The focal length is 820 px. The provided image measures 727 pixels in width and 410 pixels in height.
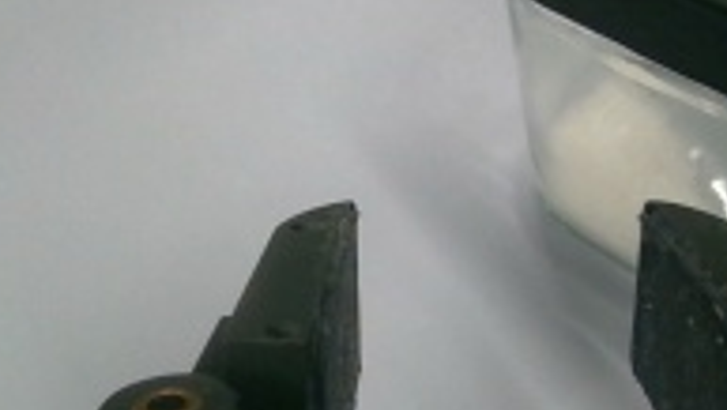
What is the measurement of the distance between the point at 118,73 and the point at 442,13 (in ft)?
0.31

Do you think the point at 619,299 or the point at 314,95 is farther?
the point at 314,95

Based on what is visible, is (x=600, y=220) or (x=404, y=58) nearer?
(x=600, y=220)

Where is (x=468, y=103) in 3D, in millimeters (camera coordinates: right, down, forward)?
(26, -25, 199)

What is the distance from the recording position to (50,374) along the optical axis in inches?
7.53

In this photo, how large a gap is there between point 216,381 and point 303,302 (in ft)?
0.04

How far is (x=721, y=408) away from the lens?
75 millimetres

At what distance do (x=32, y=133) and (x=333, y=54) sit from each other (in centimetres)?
8.8

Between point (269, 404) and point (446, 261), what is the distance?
108 millimetres

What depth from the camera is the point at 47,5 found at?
0.867 feet

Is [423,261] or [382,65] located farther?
[382,65]

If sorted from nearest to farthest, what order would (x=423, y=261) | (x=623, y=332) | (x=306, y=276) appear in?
(x=306, y=276)
(x=623, y=332)
(x=423, y=261)

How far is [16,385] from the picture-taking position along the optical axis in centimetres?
19.2

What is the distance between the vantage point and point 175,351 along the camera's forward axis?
0.607 feet

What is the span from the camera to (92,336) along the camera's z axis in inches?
7.63

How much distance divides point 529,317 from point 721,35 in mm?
84

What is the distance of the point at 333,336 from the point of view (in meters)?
0.08

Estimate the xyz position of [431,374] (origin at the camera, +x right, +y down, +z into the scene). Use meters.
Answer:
(0.014, 0.034, 0.164)

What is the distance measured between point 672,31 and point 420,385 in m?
0.09

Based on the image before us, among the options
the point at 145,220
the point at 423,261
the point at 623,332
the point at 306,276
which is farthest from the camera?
the point at 145,220

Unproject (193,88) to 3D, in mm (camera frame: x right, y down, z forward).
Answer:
(-45, -31, 227)

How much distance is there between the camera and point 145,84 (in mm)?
234

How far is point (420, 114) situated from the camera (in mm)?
201
